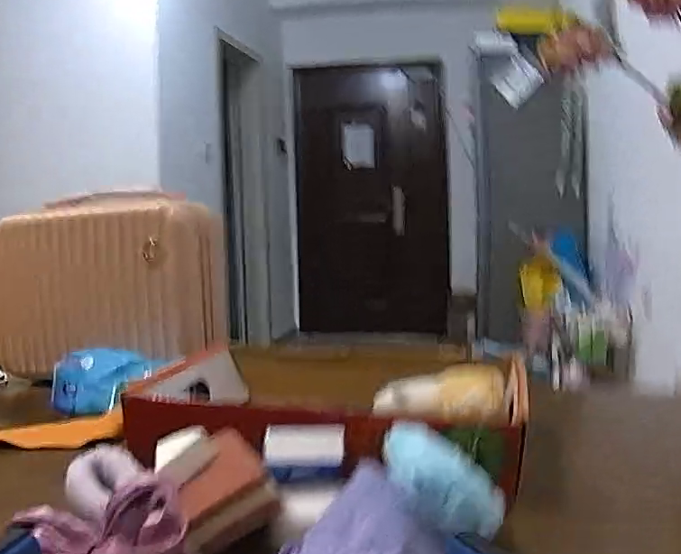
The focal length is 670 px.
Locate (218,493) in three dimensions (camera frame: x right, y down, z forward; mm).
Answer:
(-74, 132, 391)

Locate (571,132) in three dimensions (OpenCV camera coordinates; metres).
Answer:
(1.139, -0.731, 3.116)

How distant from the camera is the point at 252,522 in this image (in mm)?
389

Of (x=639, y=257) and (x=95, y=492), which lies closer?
(x=95, y=492)

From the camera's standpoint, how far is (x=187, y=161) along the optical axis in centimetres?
338.0

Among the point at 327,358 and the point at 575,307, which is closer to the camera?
the point at 327,358

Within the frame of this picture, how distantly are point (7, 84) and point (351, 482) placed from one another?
343.1cm

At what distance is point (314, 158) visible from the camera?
16.931 feet

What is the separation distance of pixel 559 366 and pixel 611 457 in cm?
189.0

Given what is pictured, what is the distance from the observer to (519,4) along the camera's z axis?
146.20 inches

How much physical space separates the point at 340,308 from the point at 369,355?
4503 mm

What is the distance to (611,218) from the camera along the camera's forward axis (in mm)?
2567

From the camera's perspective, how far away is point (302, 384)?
0.73 meters

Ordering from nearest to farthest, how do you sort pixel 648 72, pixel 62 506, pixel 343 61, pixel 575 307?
1. pixel 62 506
2. pixel 648 72
3. pixel 575 307
4. pixel 343 61

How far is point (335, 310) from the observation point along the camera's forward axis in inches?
205.60

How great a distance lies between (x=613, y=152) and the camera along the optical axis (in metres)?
2.49

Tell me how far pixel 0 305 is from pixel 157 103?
239.2 centimetres
